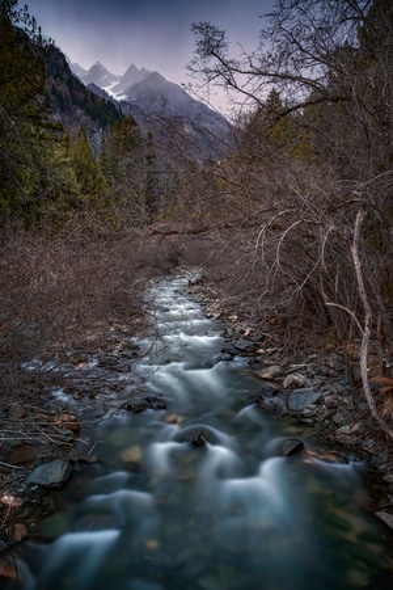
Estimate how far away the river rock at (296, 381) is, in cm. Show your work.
Opposite edges: (282, 383), (306, 382)
Physical size ≈ 35.8 cm
Size in the image = sqrt((306 - 282)^2 + (383 - 382)^2) = 24 px
Focal length ≈ 390 px
Distance = focal length * physical size / size in the image = 390 * 35.8 / 24 = 581.7 cm
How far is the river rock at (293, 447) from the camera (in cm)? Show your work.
Opposite edges: (281, 447), (303, 447)
Physical size ≈ 25.6 cm
Size in the image = 303 - 281 = 22 px
Distance = focal length * physical size / size in the image = 390 * 25.6 / 22 = 453.8 cm
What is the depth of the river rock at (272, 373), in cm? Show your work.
Opposite edges: (259, 376), (282, 369)
Physical size ≈ 38.0 cm
Size in the image = sqrt((282 - 259)^2 + (376 - 369)^2) = 24 px
Distance = focal length * physical size / size in the image = 390 * 38.0 / 24 = 617.5 cm
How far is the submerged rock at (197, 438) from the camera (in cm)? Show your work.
Opposite edges: (187, 441), (206, 441)
Physical size ≈ 22.1 cm
Size in the image = 206 - 187 = 19 px
Distance = focal length * physical size / size in the image = 390 * 22.1 / 19 = 453.6 cm
